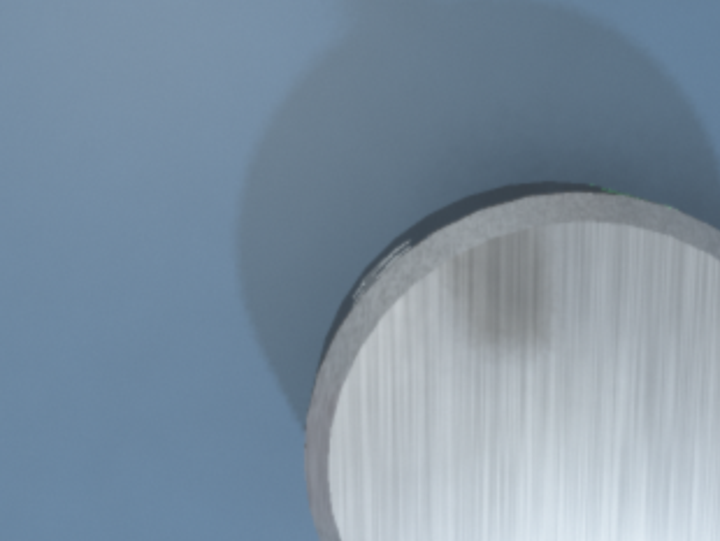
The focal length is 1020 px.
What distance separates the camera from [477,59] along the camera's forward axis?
7.20 inches

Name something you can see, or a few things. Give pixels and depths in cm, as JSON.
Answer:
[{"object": "can", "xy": [565, 442], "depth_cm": 15.7}]

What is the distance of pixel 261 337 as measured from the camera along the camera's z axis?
0.191 m

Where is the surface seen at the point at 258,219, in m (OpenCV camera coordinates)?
(-0.018, -0.009, 0.188)

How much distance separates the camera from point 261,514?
19.6 centimetres

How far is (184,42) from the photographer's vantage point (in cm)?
18.3

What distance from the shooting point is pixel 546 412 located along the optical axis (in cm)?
15.6

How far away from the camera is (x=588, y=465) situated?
0.157 meters

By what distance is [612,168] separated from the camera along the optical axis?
0.185 m

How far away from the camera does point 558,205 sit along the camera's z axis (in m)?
0.154

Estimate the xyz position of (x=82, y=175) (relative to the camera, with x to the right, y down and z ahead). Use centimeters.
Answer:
(-5.0, -1.7, 18.7)
